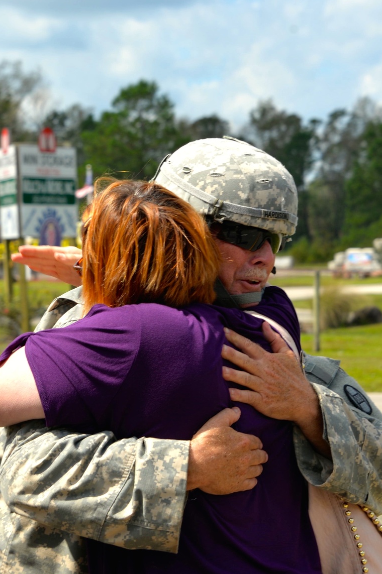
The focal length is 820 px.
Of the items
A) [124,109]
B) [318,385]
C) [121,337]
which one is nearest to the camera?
[121,337]

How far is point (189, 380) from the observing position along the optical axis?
1609mm

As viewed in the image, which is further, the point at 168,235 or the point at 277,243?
the point at 277,243

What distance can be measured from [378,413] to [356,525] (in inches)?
13.2

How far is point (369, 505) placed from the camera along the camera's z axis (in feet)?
6.12

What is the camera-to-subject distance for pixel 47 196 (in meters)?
11.7

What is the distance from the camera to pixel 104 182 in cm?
206

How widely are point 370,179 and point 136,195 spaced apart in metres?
71.4

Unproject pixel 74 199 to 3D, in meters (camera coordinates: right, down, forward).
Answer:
(-1.65, -1.23, 11.63)

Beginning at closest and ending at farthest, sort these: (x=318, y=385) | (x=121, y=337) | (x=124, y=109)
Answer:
(x=121, y=337) < (x=318, y=385) < (x=124, y=109)

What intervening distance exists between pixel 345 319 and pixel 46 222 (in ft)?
32.8

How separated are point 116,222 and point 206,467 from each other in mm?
528

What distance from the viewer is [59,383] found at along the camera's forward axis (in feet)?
5.24

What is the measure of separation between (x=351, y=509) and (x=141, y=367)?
2.04 feet

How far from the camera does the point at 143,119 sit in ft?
229

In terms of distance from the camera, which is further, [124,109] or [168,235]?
[124,109]

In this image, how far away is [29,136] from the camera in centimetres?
4689

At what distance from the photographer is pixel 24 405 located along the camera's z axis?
1635mm

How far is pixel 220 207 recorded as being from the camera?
1859mm

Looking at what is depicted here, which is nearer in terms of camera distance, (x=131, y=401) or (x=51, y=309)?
(x=131, y=401)

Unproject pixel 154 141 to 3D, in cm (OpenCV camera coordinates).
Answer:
(-301, -1214, 6879)

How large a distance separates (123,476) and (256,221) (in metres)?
0.66

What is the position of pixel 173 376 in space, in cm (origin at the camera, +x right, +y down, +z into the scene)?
(-3, 17, 159)
